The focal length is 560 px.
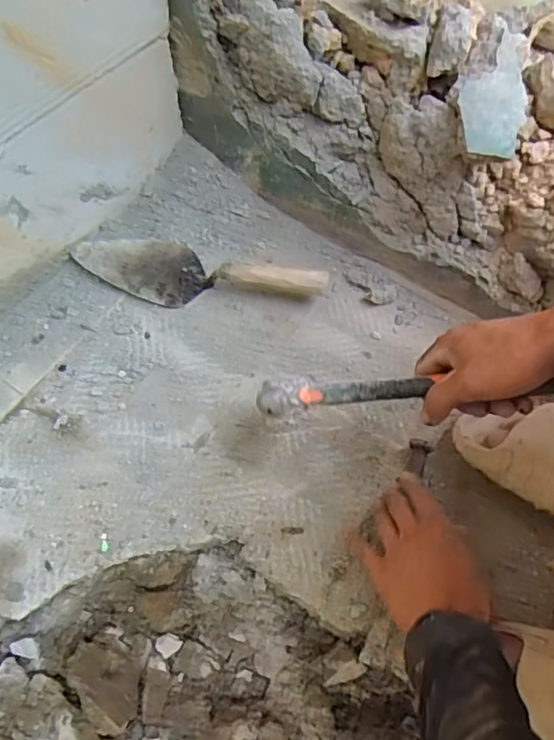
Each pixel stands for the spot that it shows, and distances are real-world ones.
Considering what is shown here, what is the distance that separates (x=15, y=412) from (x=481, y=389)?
503 mm

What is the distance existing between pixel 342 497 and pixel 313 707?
203mm

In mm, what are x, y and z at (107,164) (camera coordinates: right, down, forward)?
(-202, -245, 665)

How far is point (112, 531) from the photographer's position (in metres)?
0.579

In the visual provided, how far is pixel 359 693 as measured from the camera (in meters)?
0.558

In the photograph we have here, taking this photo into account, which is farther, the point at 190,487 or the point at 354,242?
the point at 354,242

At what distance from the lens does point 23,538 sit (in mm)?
574

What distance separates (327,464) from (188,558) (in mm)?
179

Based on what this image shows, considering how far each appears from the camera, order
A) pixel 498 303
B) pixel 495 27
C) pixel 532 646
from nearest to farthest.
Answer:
1. pixel 532 646
2. pixel 495 27
3. pixel 498 303

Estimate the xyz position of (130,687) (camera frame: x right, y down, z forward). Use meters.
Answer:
(-0.143, 0.308, 0.540)

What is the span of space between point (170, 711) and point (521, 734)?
342 millimetres

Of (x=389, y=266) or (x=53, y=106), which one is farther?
(x=389, y=266)

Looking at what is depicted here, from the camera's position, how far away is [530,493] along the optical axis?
0.563 metres

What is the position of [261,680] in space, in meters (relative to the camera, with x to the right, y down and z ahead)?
(-0.016, 0.322, 0.577)

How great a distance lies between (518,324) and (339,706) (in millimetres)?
407

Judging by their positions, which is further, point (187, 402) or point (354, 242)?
point (354, 242)

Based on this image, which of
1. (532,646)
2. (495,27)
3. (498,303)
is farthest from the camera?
(498,303)

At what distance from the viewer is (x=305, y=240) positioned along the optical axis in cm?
76.7

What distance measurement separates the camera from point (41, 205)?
62.1 centimetres

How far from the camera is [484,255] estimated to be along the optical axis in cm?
66.5

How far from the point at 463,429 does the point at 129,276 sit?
441 mm

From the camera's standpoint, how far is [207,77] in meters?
0.663

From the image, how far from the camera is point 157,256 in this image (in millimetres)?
723
